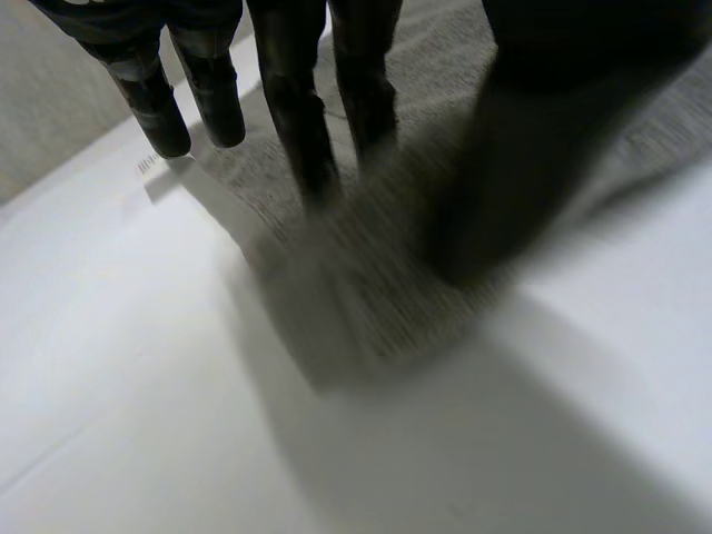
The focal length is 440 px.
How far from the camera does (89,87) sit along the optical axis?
573 mm

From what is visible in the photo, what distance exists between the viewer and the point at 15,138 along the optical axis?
1.843 ft

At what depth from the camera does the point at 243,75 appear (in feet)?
1.795

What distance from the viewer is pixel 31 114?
1.829 ft

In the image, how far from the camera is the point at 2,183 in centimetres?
57.7

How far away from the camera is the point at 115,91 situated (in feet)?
1.932
